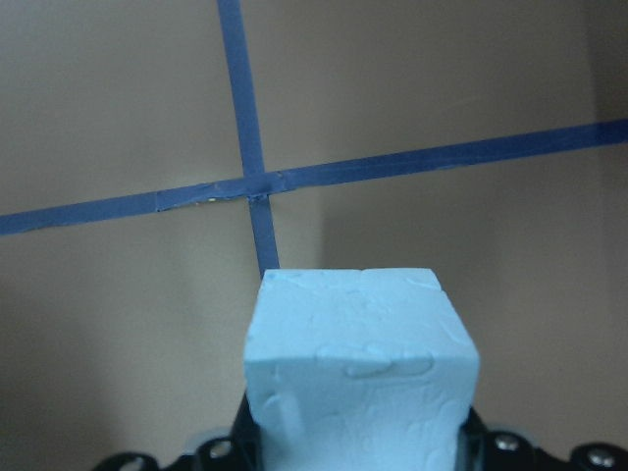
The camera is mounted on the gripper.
Out of the point at [323, 434] and the point at [389, 99], the one further from the camera is the point at [389, 99].
